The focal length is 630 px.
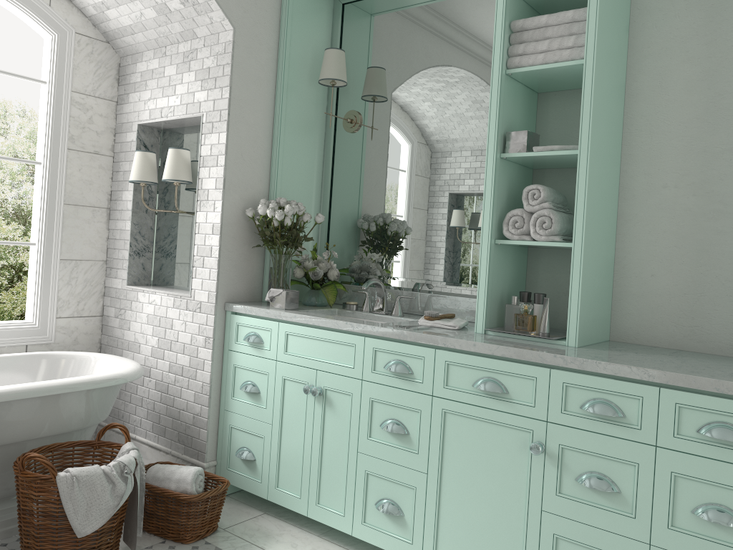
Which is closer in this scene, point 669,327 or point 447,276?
point 669,327

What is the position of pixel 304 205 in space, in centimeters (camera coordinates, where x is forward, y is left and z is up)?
(415, 41, 28)

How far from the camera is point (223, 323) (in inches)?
147

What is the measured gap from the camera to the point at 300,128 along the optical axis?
4.09 metres

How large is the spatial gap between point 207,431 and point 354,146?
1.97m

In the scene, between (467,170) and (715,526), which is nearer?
(715,526)

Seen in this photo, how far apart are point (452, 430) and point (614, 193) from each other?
1.36 m

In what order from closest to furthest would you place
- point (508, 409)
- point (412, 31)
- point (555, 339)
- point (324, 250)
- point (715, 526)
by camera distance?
1. point (715, 526)
2. point (508, 409)
3. point (555, 339)
4. point (412, 31)
5. point (324, 250)

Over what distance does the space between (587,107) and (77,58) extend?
328 cm

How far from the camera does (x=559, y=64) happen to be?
114 inches

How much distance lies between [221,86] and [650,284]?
2577 mm

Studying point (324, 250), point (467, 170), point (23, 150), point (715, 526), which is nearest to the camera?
point (715, 526)

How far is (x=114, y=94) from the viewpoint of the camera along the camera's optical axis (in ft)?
14.5

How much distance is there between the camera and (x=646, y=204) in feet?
9.87

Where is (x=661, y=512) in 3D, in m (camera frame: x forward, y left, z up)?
(2.25, -1.04, -0.94)

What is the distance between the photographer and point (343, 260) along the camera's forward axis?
13.6 ft

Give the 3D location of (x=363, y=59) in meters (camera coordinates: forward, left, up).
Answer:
(4.11, 0.02, 1.23)

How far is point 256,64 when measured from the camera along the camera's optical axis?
3849 mm

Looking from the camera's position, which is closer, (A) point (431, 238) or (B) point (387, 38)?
(A) point (431, 238)

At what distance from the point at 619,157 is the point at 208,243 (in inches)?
90.5

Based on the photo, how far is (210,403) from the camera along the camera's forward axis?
3.69m

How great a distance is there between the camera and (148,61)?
13.9ft

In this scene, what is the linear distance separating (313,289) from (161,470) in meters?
1.33
